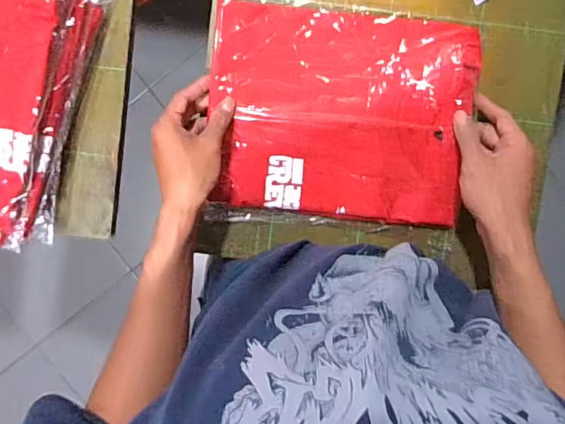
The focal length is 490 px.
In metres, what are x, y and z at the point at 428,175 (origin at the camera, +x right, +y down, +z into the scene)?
(0.160, -0.042, 0.536)

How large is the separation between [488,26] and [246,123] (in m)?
0.295

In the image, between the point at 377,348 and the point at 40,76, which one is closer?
the point at 377,348

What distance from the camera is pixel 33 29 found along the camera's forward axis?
1.508ft

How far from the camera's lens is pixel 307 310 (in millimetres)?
359

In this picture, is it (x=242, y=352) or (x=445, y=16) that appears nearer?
(x=242, y=352)

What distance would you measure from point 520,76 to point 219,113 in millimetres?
343

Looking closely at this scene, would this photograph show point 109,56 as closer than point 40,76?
No

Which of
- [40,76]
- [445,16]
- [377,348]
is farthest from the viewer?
[445,16]

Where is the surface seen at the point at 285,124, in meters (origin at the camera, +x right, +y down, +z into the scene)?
(0.003, -0.099, 0.538)

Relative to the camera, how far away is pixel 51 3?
452 mm

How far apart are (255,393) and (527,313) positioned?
0.292 metres

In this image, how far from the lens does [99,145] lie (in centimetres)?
56.0

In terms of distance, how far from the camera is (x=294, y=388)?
27.0 centimetres

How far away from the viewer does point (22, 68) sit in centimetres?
47.1

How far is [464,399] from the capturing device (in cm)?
27.2

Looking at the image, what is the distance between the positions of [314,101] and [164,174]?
18.4 centimetres

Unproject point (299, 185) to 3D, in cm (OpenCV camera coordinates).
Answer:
(1.9, -3.2, 55.5)

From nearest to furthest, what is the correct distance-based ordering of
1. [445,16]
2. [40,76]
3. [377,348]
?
1. [377,348]
2. [40,76]
3. [445,16]

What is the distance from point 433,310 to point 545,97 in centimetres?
30.8

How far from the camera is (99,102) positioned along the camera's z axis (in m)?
0.550

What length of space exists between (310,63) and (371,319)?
0.307 meters

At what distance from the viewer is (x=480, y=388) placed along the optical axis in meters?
0.283
